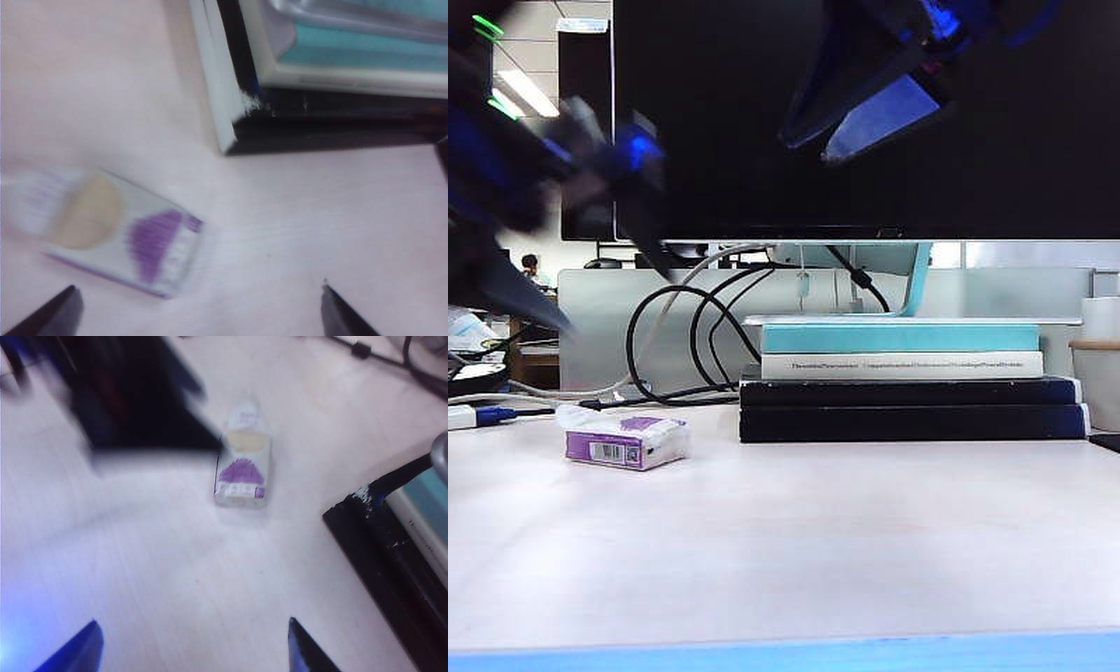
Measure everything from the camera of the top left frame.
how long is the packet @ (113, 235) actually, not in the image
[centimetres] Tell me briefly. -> Best guess, 11 cm.
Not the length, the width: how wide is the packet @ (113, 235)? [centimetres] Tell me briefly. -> About 6 cm.
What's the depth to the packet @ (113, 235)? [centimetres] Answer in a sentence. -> The depth is 18 cm.
